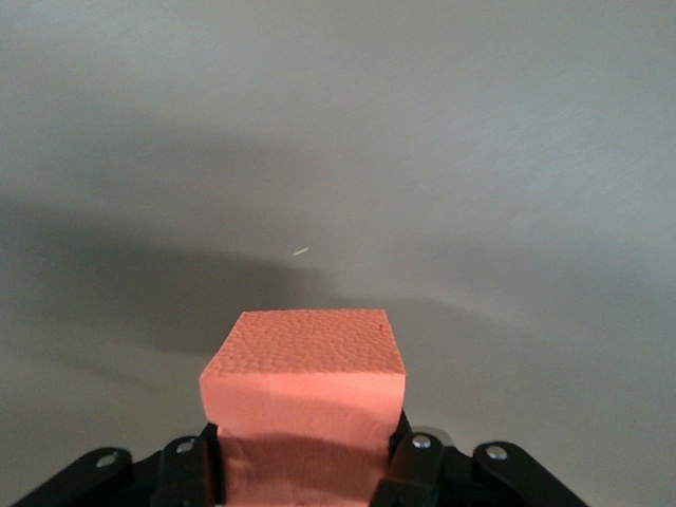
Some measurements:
camera to the spot at pixel [405, 419] distance pls The camera is 12.9 cm from the spot at pixel [405, 419].
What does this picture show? A black gripper holds a salmon-orange block with a textured top above a plain grey surface with soft shadows and a tiny pale fleck.
Which has the larger distance to the camera, the spot at pixel [145, 115] or the orange block at [304, 408]? That would be the spot at pixel [145, 115].
depth from camera for the spot at pixel [657, 41] Approximately 21.0 cm.
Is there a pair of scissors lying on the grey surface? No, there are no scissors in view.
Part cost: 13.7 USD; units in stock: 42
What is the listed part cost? 13.7 USD
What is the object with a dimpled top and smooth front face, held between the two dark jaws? A foam-like block
